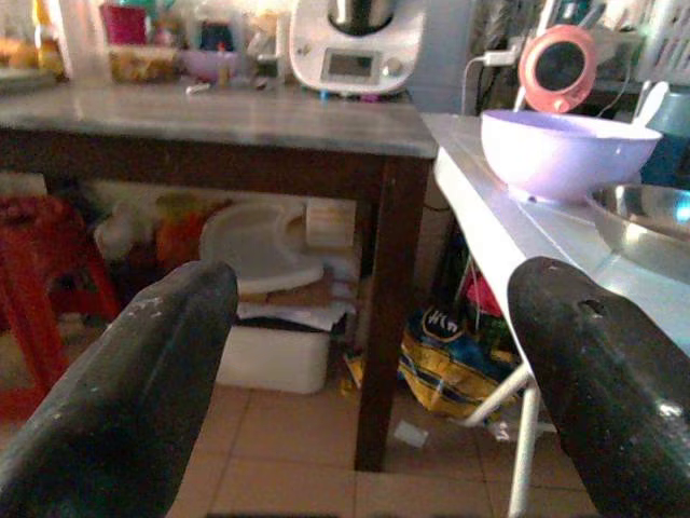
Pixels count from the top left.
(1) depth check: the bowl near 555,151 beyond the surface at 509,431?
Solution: no
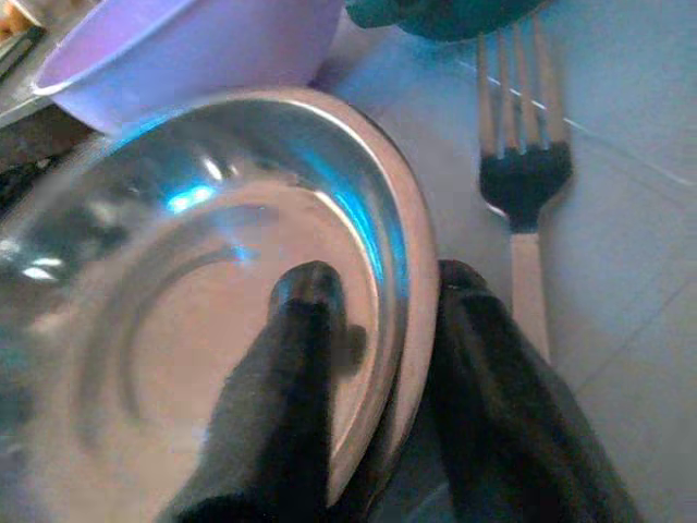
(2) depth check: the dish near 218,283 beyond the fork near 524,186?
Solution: yes
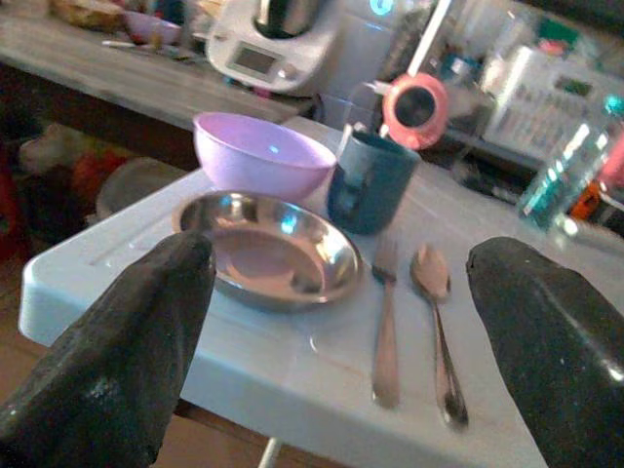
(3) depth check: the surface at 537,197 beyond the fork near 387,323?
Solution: yes
